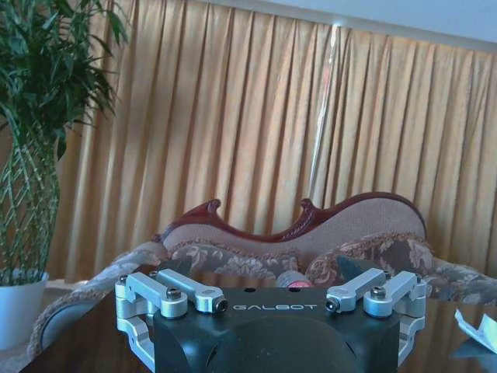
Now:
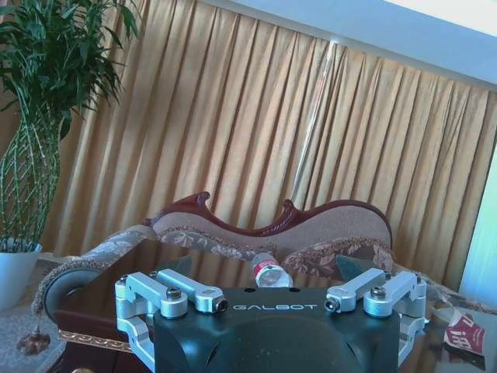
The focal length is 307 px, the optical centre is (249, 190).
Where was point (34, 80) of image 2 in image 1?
[21, 99]
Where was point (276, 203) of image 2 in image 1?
[293, 203]
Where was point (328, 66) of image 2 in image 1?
[333, 52]
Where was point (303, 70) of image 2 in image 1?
[307, 59]
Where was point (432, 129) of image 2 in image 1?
[455, 106]
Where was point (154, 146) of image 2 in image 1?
[158, 157]
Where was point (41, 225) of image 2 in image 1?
[45, 252]
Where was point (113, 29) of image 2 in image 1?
[103, 38]
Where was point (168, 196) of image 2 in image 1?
[178, 208]
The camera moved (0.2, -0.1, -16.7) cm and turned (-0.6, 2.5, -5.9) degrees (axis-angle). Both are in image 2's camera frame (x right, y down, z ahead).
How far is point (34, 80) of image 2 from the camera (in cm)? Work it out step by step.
Same point in image 1: (21, 99)
Lens distortion: small
Without the rotation = (21, 99) rotated by (0.6, -2.5, 5.9) degrees = (10, 68)
Shift in x = 10 - 34 = -24 px
Pixels from centre = 10 - 249 = -239 px
Depth = (focal length * move right - pixels from centre * move ahead) / shift = (307 * 0.2 - (-239) * (-16.7)) / (-24) = (61.4 - 3991.3) / (-24) = -3929.9 / (-24) = 163.7 cm
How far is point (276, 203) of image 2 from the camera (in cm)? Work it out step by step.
Same point in image 1: (293, 203)
Lens distortion: small
Without the rotation = (293, 203) rotated by (0.6, -2.5, 5.9) degrees = (278, 203)
Shift in x = 278 - 276 = 2 px, too small to triangulate
Depth ≈ 258.1 cm
